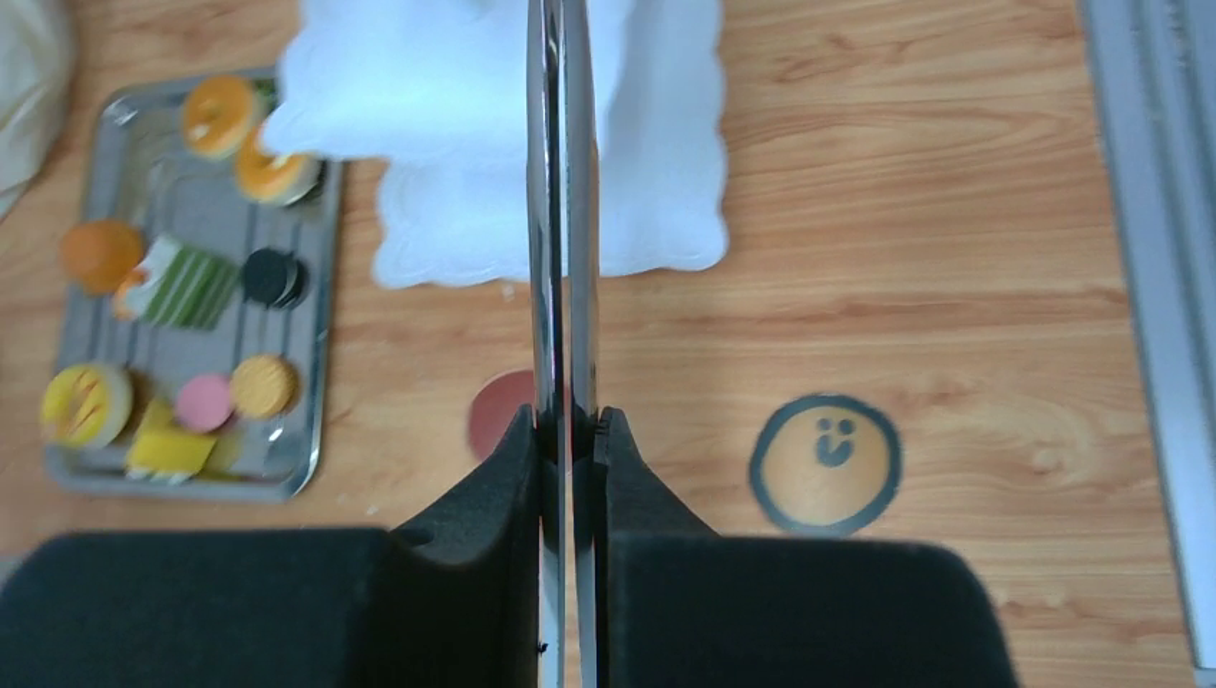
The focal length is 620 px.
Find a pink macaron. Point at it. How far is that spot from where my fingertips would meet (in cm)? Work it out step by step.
Where the fingertips would meet: at (577, 421), depth ≈ 14.9 cm
Pink macaron: at (204, 397), depth ≈ 47.2 cm
Ahead = object depth − fingertip depth = 47.2 − 14.9 = 32.3 cm
Right of the fingertips ≈ -30.1 cm
Down from the fingertips ≈ 2.5 cm
Total distance = √(ahead² + right² + down²) = √(32.3² + (-30.1)² + 2.5²) = 44.2 cm
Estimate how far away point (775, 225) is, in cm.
39.9
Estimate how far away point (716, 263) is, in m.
0.385
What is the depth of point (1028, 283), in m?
0.359
